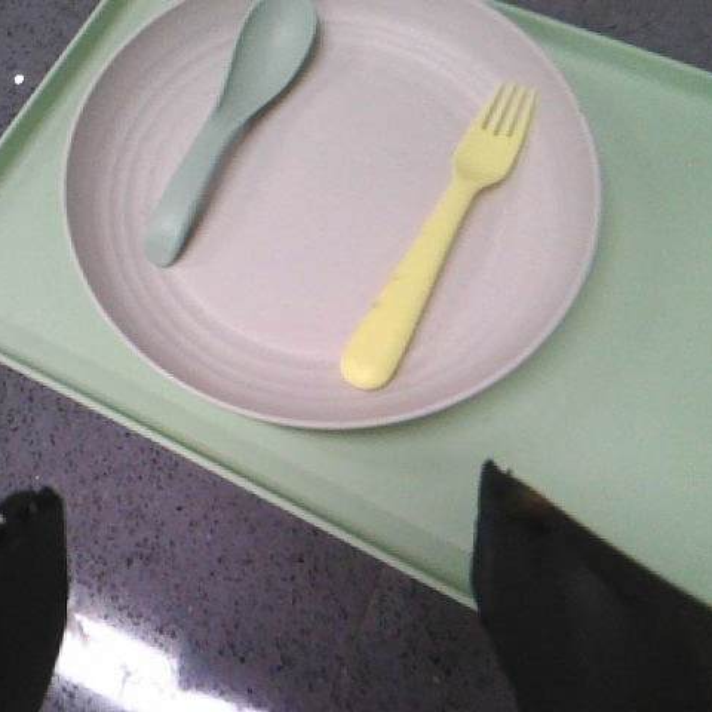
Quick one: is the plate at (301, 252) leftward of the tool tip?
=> No
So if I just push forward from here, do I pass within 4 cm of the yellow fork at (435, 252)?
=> No
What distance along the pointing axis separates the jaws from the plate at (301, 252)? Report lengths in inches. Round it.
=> Roughly 9 in
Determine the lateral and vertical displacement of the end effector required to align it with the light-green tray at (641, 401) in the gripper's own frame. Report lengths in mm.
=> Right: 153 mm; down: 57 mm
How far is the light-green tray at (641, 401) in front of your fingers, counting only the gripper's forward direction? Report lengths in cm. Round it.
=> Roughly 17 cm
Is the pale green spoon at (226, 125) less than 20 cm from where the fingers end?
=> No
